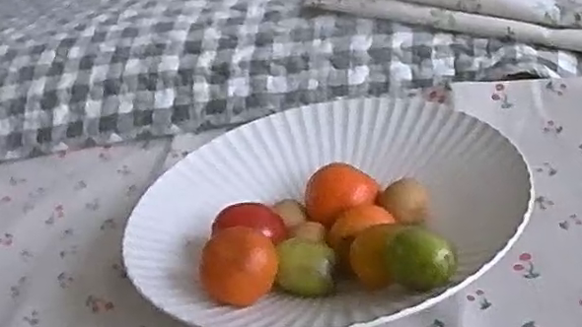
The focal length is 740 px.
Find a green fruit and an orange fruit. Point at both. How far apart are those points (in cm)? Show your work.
Green fruit: pixel (422, 261), depth ~ 31.4 cm
Orange fruit: pixel (241, 256), depth ~ 33.6 cm
Gap in the image plane ~ 8.1 cm
Depth gap = 33.6 - 31.4 = 2.2 cm
Distance = sqrt(gap in the image plane**2 + depth gap**2) = sqrt(8.1**2 + 2.2**2) = 8.4 cm
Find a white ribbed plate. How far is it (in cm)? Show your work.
Pixel: (472, 167)
Edge pixels: (130, 278), (524, 159)
Apparent size = sqrt((524 - 130)**2 + (278 - 159)**2) = 412 px
True size ~ 21.3 cm
Depth = focal length * true size / apparent size = 740 * 21.3 / 412 = 38.3 cm
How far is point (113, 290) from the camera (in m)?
0.41
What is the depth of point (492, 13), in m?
0.53
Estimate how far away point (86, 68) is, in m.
0.59
